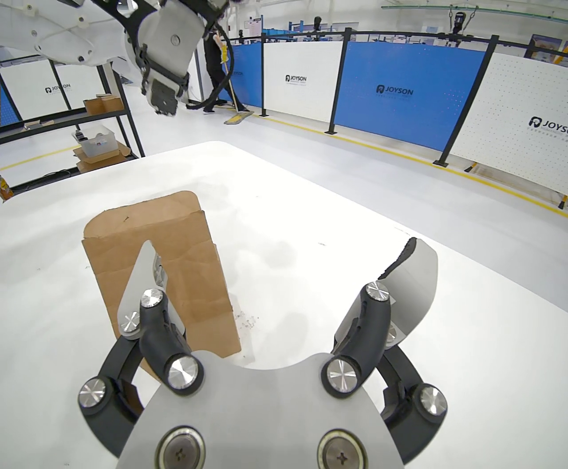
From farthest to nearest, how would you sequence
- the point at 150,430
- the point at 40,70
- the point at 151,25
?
the point at 40,70 > the point at 151,25 > the point at 150,430

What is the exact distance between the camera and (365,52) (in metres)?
2.120

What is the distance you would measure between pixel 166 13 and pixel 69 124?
1.248 meters

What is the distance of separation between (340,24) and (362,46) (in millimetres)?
2016

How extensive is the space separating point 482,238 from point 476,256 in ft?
0.733

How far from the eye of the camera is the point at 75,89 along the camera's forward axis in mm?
2854

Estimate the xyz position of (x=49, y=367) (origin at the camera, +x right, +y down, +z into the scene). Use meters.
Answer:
(-0.223, 0.137, 0.205)

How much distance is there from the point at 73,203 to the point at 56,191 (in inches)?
3.60

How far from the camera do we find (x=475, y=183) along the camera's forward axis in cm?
184.3

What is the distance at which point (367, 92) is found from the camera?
2.314 meters

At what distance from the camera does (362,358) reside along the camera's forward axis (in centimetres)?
6.3

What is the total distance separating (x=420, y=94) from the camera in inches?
79.17

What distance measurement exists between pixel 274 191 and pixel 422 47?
262.8 cm

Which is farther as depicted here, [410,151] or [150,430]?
[410,151]

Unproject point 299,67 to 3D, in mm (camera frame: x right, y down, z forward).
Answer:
(422, -2164, 2653)

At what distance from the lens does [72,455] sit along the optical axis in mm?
155

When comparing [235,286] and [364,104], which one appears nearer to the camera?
[235,286]

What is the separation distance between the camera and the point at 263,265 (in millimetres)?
304

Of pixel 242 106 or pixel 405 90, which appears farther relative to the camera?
pixel 242 106

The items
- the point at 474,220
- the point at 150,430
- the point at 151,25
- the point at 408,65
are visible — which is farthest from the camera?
the point at 408,65

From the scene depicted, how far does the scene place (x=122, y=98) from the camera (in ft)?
3.484

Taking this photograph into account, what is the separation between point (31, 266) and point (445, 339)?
56.1cm

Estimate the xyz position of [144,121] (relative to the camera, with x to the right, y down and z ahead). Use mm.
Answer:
(-1669, -1513, 2843)
